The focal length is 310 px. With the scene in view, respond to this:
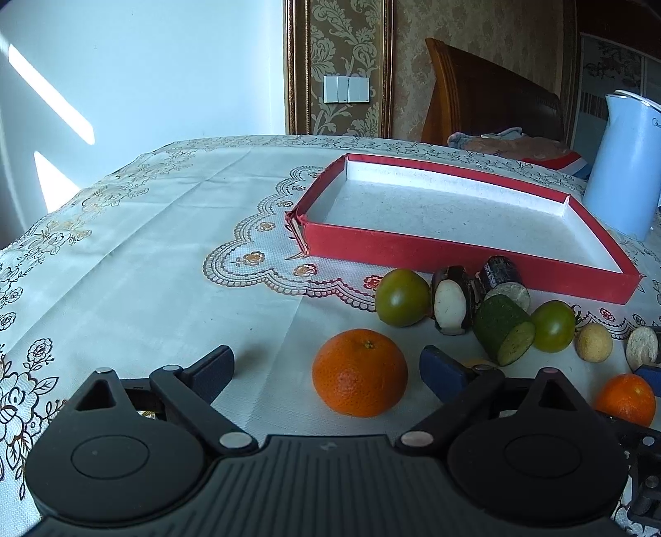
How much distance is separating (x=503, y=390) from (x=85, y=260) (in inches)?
13.48

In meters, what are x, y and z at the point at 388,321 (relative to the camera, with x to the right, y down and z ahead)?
(0.036, 0.027, 0.179)

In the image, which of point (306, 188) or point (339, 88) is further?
point (339, 88)

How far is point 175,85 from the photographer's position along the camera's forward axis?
657 millimetres

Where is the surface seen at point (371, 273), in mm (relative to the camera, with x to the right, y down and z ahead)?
(32, -1, 227)

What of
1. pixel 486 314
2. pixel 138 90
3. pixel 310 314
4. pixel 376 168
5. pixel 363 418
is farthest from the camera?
pixel 138 90

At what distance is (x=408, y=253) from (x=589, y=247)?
0.247 metres

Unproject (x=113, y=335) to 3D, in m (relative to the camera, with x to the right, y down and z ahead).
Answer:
(-0.145, 0.041, 0.170)

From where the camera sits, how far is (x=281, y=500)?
43mm

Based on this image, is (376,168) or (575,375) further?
(376,168)

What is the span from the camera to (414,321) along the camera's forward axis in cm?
17.9

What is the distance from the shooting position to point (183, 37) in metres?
0.586

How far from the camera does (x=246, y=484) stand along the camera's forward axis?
46mm

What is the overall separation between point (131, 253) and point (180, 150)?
415 millimetres

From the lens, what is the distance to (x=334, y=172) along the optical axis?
33.3 centimetres

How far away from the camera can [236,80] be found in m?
0.726

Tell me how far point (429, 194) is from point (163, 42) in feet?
2.638

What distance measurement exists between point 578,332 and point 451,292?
0.120m

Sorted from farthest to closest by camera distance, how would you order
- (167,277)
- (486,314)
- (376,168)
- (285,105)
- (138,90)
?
(285,105) > (138,90) > (376,168) > (167,277) > (486,314)

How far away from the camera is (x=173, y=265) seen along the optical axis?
0.769 feet

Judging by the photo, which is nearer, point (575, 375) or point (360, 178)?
point (575, 375)

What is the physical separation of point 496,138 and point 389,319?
4.609ft

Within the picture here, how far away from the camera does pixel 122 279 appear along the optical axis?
218mm
